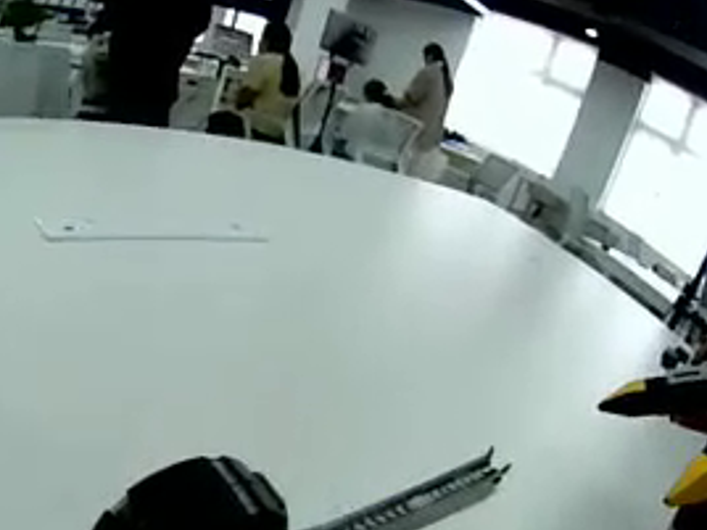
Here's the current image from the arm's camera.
I'd like to know the distance between the point at (83, 212) and the point at (415, 25).
Options: 264.5 inches | 129.7 inches
264.5 inches
The point at (341, 370) — depth?
Options: 19.0 inches | 13.3 inches | 9.3 inches | 27.2 inches
19.0 inches
Need depth of the point at (83, 212) from the camera.
Options: 23.4 inches | 32.9 inches
23.4 inches
I want the one farther from the camera, the point at (415, 25) or the point at (178, 333).
Options: the point at (415, 25) | the point at (178, 333)
the point at (415, 25)
The point at (557, 48) is how far from the point at (278, 333)?
Options: 141.5 inches | 241.9 inches
241.9 inches
